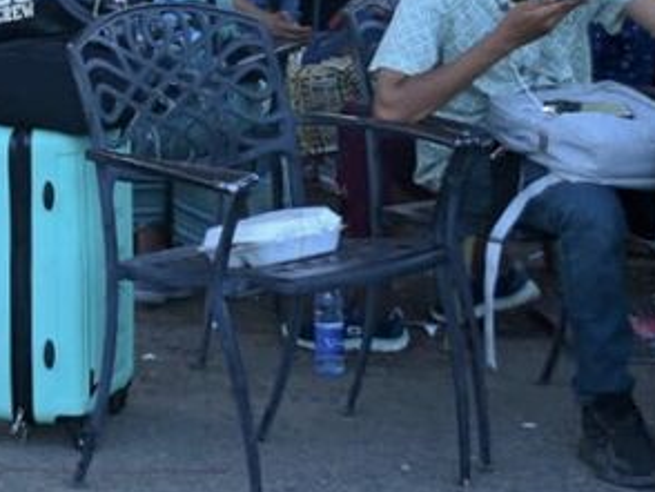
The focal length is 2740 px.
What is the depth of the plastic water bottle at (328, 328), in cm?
600.4
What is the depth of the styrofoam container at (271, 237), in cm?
512.5
